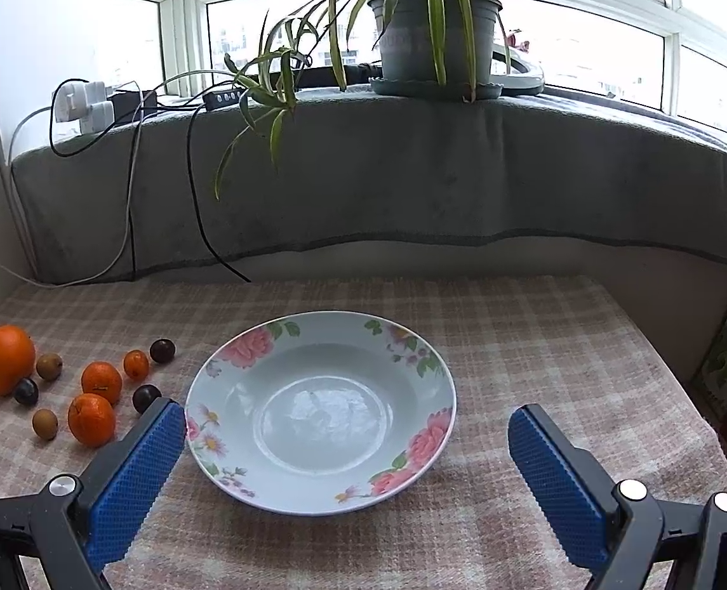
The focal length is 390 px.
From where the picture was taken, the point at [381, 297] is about 41 centimeters away.
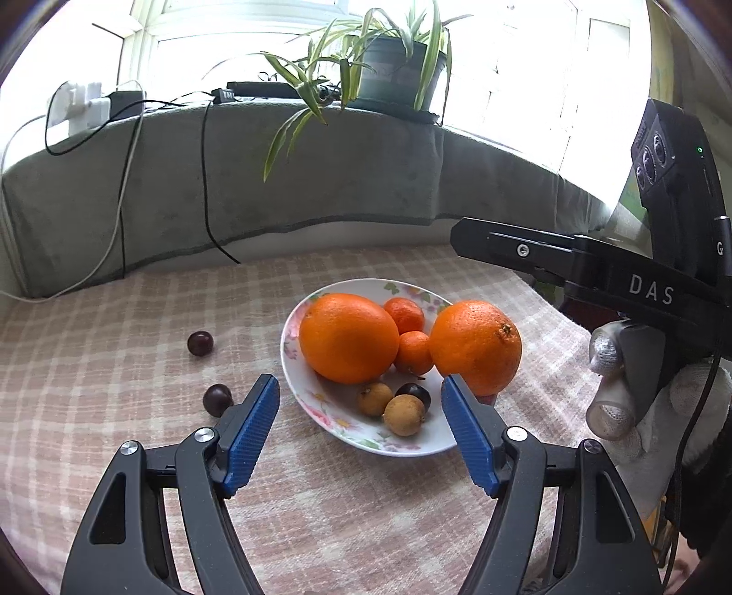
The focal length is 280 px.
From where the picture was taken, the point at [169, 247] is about 29 centimeters away.
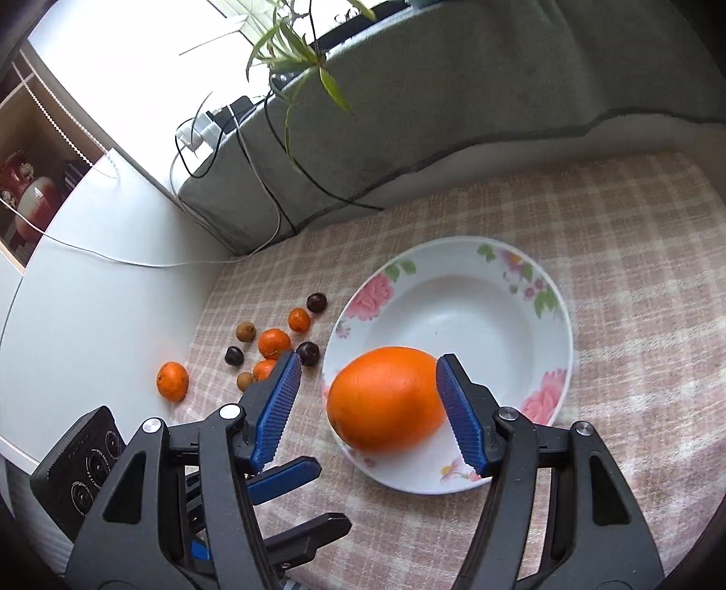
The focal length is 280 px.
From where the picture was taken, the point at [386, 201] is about 35 centimeters away.
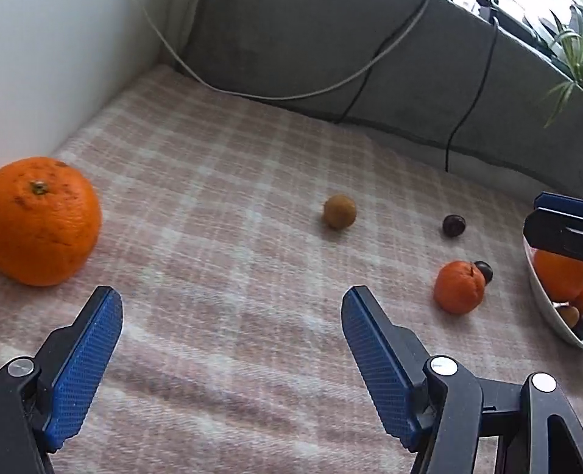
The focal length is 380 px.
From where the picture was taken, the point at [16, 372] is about 6 centimeters away.
